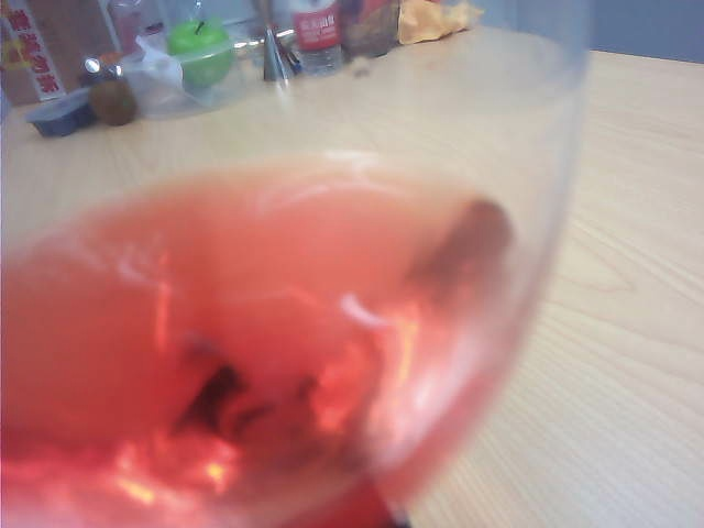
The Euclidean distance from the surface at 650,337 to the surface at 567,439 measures 7.3cm.
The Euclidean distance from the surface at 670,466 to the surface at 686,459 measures 0.7cm.
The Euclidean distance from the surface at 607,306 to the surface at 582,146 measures 22.0cm.
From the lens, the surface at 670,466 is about 17.4cm away.
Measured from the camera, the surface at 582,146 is 42.2cm away.
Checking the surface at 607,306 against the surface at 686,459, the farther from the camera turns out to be the surface at 607,306.
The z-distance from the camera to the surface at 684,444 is 18.0cm.
